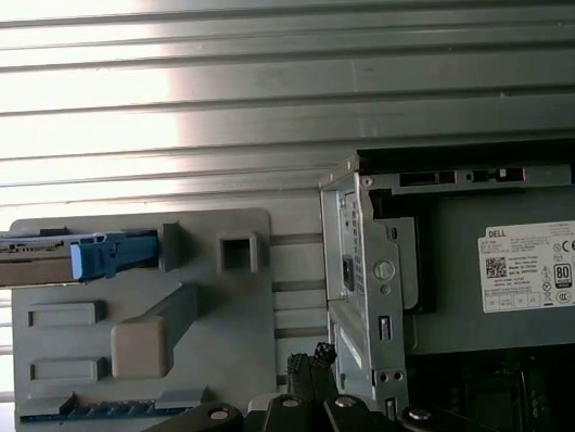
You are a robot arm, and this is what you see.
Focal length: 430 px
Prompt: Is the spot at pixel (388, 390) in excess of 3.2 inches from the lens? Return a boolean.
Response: True

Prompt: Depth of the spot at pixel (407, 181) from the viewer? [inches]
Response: Roughly 8.0 inches

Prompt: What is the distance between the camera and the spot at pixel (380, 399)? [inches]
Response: Roughly 7.8 inches

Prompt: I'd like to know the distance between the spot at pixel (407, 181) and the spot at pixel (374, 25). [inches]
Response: Roughly 9.0 inches

